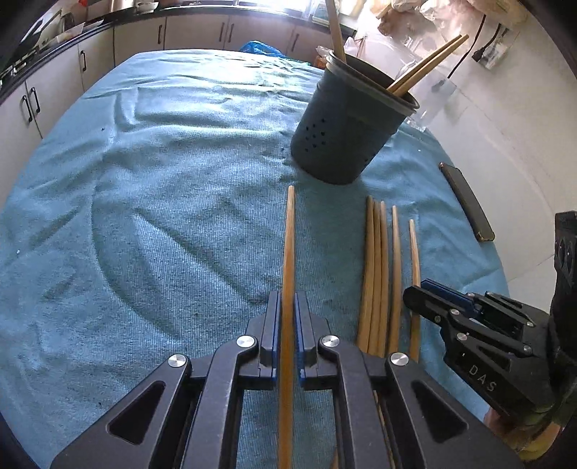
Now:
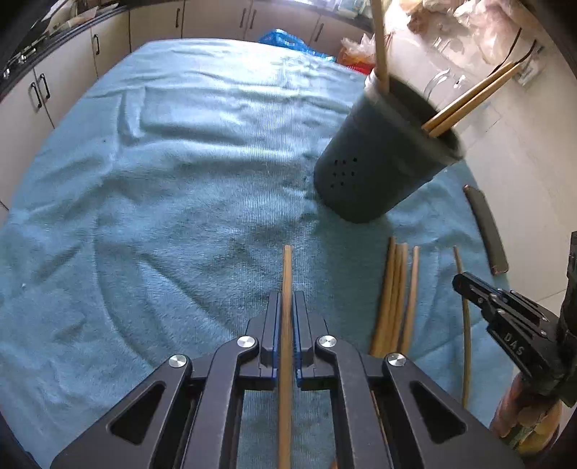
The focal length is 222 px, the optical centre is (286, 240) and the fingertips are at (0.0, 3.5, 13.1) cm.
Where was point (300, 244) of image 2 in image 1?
[281, 200]
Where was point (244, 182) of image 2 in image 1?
[229, 153]
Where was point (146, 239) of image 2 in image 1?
[141, 197]
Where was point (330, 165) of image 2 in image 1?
[303, 132]
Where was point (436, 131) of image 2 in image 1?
[396, 93]
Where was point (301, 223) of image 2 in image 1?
[280, 183]
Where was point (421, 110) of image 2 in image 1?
[381, 79]
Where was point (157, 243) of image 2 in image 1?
[151, 200]
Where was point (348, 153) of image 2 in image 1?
[316, 117]
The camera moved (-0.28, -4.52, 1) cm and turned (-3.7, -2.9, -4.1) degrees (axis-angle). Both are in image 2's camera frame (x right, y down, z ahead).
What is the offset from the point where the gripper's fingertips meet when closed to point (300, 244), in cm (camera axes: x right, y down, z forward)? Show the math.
Match in image 1: (281, 200)
Lens distortion: small
Corrected for the turn = (281, 200) rotated by (3.7, 2.9, 4.1) degrees = (296, 185)
Shift in y = 185 - 244 = -59 px
Pixels from centre = 185 - 240 = -55 px
Depth = (focal length * move down - pixels from centre * move ahead) / shift = (222 * (-4.52) - (-55) * 1) / (-59) = (-1003.44 - (-55)) / (-59) = -948.44 / (-59) = 16.1 cm
Right of the camera = (x - centre x) * depth / focal length = (300 - 286) * 16.1 / 222 = 1.0 cm
Down from the camera = (y - centre y) * depth / focal length = (244 - 240) * 16.1 / 222 = 0.3 cm
Offset = (right, down, depth) - fingertips = (1.0, 0.3, 16.1) - (0.0, 3.5, 13.1) = (1.0, -3.2, 3.0) cm
If I closed now, would that point be between the fingertips? no
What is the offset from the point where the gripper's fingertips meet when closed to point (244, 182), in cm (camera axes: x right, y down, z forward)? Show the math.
Match in image 1: (229, 153)
Lens distortion: too large to triangulate
Depth ~ 16.2 cm
Right of the camera ~ -3.2 cm
Down from the camera ~ -4.4 cm
Offset = (right, down, depth) - fingertips = (-3.2, -4.4, 16.2) - (0.0, 3.5, 13.1) = (-3.2, -7.9, 3.1) cm
If I closed now, would that point be between the fingertips? no
